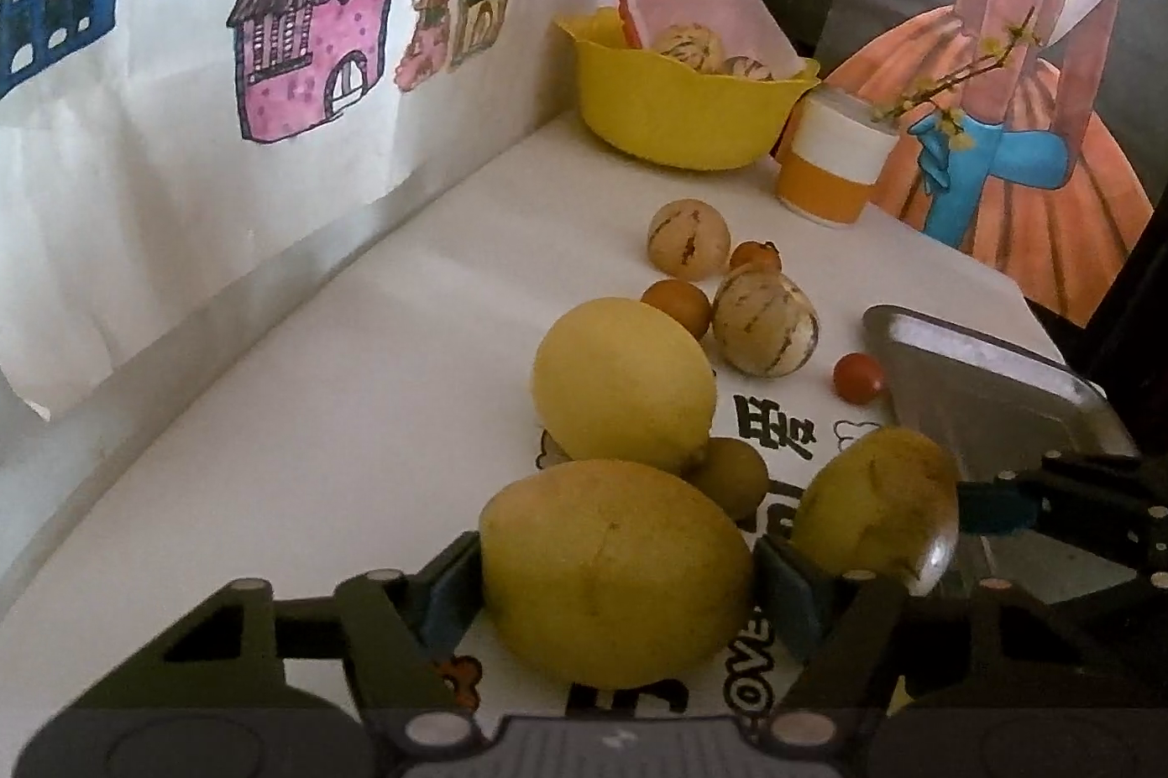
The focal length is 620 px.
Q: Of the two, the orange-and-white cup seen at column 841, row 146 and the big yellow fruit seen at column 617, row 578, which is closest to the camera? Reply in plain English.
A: The big yellow fruit is nearer.
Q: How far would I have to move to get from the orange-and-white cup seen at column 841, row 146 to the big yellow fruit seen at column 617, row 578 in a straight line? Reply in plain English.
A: About 16.7 in, straight-line.
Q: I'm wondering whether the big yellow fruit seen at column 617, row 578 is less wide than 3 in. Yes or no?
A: Yes.
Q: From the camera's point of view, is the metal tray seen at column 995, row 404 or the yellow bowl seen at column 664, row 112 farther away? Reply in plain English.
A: The yellow bowl is further away.
